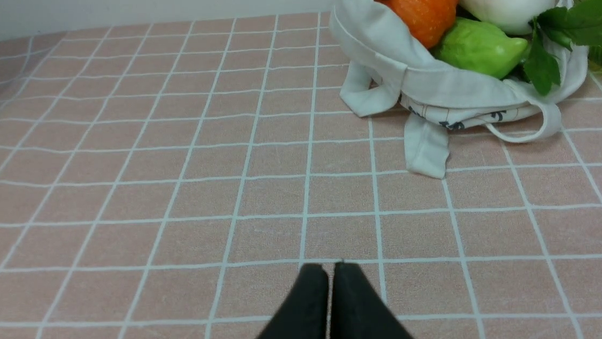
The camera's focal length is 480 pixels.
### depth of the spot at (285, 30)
532 millimeters.

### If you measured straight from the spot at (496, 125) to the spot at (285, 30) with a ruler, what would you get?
264 millimeters.

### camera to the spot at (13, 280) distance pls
306 millimeters.

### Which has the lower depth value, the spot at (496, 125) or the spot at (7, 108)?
The spot at (496, 125).

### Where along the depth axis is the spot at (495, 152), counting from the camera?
352 millimeters.

